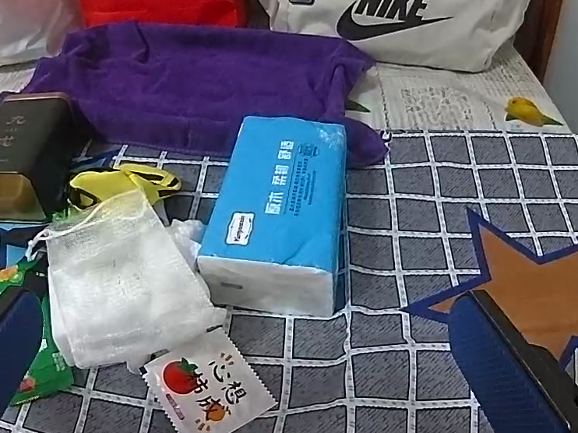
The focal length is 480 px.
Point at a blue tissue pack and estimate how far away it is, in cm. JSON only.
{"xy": [268, 254], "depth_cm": 29.5}
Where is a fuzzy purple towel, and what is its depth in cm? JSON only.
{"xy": [151, 85], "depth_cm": 55.6}
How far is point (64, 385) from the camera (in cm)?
27.3
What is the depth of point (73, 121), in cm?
45.1
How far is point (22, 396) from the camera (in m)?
0.267
